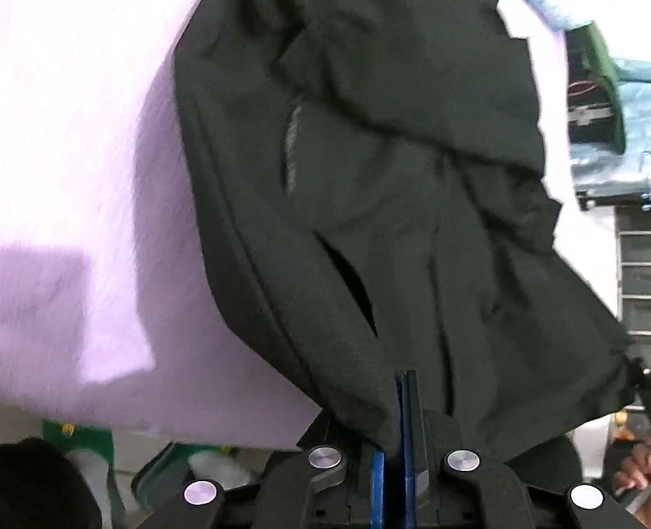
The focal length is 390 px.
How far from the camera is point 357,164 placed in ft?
0.956

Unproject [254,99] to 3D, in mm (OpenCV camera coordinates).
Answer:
(-46, -100, 223)

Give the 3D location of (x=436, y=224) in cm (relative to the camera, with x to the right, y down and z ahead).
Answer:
(10.2, -3.8, 35.4)

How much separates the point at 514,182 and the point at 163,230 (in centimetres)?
49.5

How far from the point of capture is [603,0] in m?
0.955

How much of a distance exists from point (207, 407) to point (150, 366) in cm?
4.5

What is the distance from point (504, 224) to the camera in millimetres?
488

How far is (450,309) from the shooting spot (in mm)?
353

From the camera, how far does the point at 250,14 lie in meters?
0.212

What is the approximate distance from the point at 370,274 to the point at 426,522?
24.0 centimetres

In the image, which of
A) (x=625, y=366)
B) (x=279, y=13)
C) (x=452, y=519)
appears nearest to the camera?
(x=452, y=519)

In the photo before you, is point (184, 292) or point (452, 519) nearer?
point (452, 519)

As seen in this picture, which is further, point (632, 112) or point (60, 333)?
point (632, 112)

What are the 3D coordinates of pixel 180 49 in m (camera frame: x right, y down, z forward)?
(-0.085, -0.118, 0.185)

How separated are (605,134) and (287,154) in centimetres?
133.3

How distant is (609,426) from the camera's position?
36.93 inches

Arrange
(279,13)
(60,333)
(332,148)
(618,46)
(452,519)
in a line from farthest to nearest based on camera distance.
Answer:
1. (618,46)
2. (332,148)
3. (279,13)
4. (60,333)
5. (452,519)

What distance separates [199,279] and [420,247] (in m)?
0.195

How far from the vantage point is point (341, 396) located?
9.0cm

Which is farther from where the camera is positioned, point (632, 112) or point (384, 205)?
point (632, 112)

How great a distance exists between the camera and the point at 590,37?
96.0 centimetres

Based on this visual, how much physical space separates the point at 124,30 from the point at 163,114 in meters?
0.061

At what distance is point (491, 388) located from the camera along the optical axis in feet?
1.151
